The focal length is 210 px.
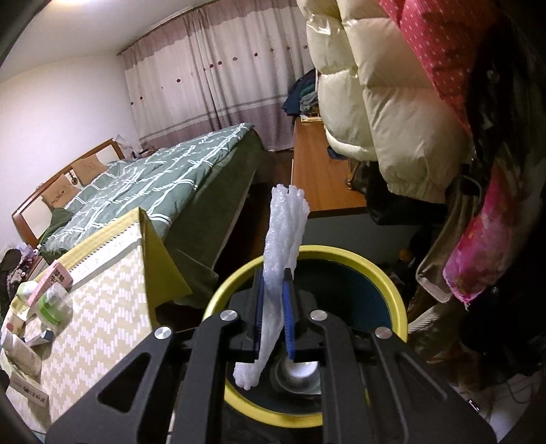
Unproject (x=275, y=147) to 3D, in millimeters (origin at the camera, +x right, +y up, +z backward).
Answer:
(71, 1078, -2838)

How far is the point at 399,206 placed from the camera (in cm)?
33.5

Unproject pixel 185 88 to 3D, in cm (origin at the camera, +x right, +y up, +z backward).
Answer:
(-126.7, 199.8, -247.0)

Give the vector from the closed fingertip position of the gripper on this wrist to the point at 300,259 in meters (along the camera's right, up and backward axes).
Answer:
(0.042, -0.016, -0.172)

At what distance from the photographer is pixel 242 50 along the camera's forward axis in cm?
210.1

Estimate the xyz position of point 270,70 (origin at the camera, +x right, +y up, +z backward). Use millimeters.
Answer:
(-6, 2034, -2266)

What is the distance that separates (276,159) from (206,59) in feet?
6.012

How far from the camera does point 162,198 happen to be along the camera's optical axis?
879mm

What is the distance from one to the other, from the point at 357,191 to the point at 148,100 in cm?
352.9

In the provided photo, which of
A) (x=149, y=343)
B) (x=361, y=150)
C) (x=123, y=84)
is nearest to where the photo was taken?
(x=149, y=343)

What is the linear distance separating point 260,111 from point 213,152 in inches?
63.83

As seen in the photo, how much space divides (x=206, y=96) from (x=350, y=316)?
317.9cm

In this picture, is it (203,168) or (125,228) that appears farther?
(203,168)

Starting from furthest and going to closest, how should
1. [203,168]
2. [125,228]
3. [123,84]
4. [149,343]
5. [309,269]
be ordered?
[123,84], [203,168], [125,228], [309,269], [149,343]

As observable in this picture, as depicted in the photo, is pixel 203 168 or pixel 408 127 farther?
pixel 203 168

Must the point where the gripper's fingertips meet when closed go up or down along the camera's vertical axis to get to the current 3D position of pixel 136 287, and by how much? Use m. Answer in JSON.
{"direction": "down", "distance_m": 0.049}

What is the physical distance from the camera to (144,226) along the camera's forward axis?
1.204 ft

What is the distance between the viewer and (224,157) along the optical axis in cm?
134.3

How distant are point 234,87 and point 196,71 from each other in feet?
2.204

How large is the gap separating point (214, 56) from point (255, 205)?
2275mm

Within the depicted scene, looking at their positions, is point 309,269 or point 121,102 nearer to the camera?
point 309,269

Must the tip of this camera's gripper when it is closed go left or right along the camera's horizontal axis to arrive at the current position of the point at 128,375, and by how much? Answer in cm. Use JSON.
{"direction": "left", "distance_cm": 4.7}

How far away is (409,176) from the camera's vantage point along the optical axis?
0.615 ft

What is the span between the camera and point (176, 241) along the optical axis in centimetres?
77.3

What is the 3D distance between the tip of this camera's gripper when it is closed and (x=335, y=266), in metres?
0.182

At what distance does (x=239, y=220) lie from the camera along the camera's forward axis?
172.0 centimetres

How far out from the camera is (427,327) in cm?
25.7
